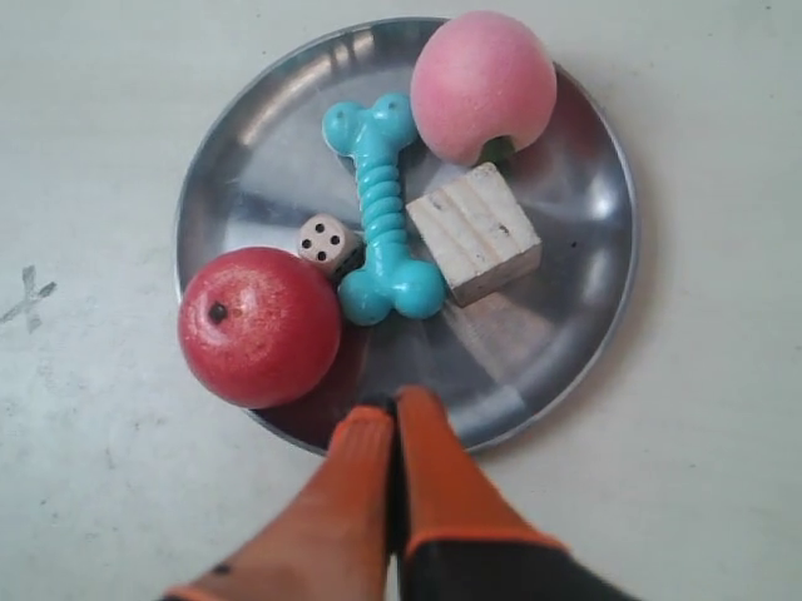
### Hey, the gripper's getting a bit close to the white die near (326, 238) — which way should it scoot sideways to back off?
Right.

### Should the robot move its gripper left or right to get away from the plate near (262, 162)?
Right.

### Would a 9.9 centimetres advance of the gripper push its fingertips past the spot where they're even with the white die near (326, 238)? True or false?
False.

